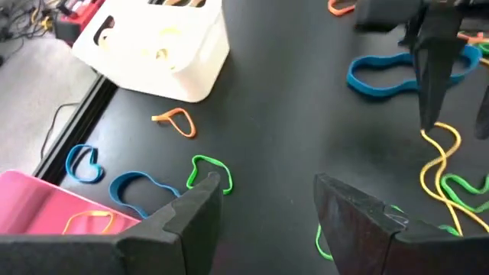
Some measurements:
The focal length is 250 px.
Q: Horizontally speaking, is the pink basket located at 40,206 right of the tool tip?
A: no
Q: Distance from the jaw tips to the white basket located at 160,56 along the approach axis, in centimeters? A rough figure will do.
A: 33 cm
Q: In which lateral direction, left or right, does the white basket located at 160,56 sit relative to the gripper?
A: left
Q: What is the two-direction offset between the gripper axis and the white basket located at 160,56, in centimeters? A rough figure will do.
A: left by 15 cm, up by 5 cm
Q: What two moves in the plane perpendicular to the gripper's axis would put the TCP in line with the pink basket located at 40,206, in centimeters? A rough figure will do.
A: left by 30 cm, down by 15 cm
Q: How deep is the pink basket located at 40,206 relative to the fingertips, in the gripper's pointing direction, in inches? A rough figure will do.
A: 7 in
